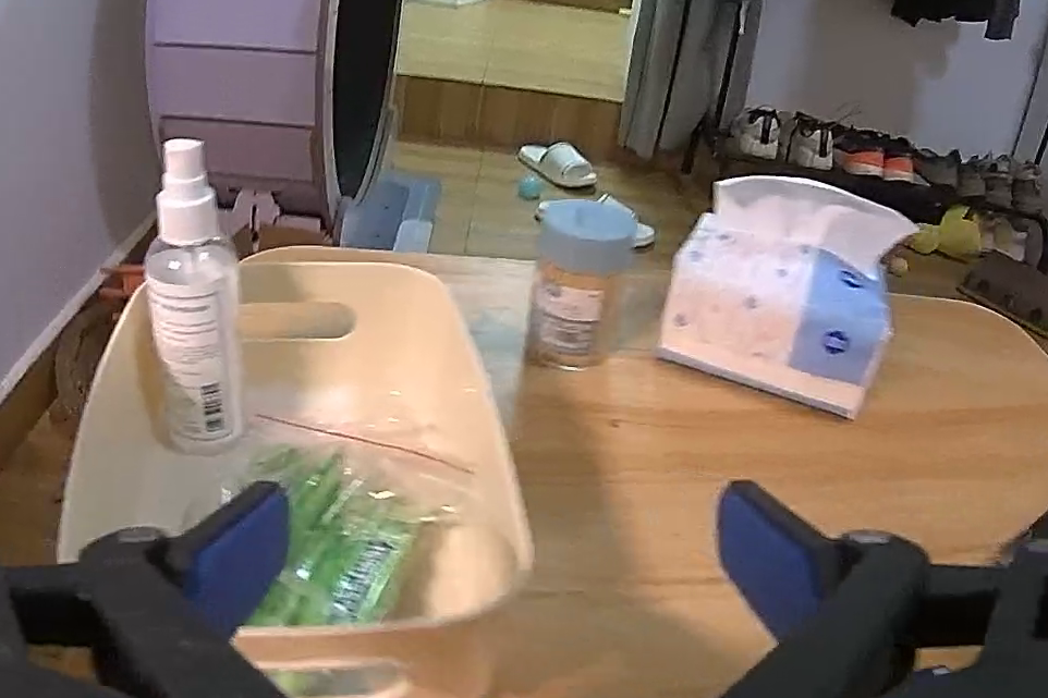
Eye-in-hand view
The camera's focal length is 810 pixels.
If the white spray bottle at [190, 266] is handed over to where the blue-and-white tissue pack at [777, 301] sits, which way does it travel in the image, right or left?
right
For a viewer looking at a mirror reflection of this photo, which item sits on the left-hand side, the white spray bottle at [190, 266] or the pale blue lid at [583, 236]?
the pale blue lid
With x increasing rightward in the image, would sorting the list [the pale blue lid at [583, 236], the blue-and-white tissue pack at [777, 301]] by descending x leave it unchanged?
no
Would you advise leaving a smaller empty area for the blue-and-white tissue pack at [777, 301] than for the pale blue lid at [583, 236] on a desk?
no
